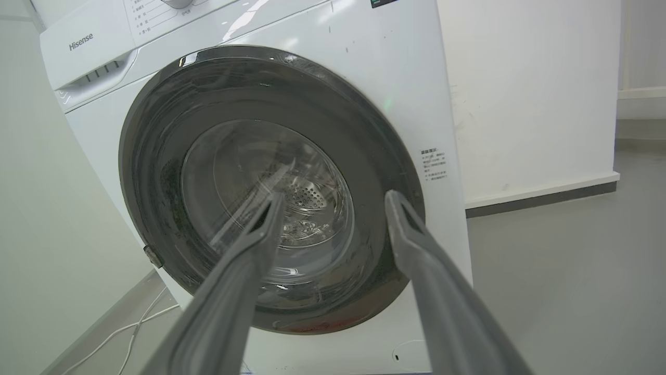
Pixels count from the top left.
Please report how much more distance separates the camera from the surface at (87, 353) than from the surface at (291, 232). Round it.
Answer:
About 45 cm.
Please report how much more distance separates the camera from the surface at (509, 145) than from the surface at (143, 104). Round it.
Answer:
About 52 cm.
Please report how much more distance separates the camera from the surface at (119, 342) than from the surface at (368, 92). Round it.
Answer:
About 63 cm.
